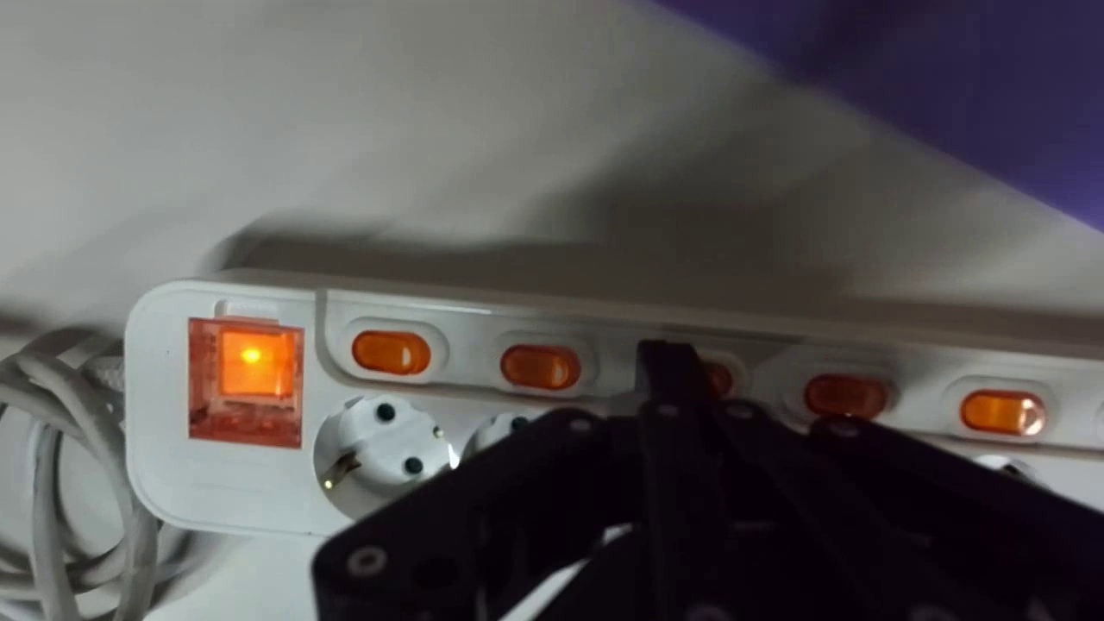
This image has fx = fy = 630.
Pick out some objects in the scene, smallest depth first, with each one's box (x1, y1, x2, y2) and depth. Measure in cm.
- white power strip: [125, 270, 1104, 536], 17.5 cm
- purple sheet: [656, 0, 1104, 229], 19.4 cm
- coiled white cable: [0, 352, 167, 621], 19.7 cm

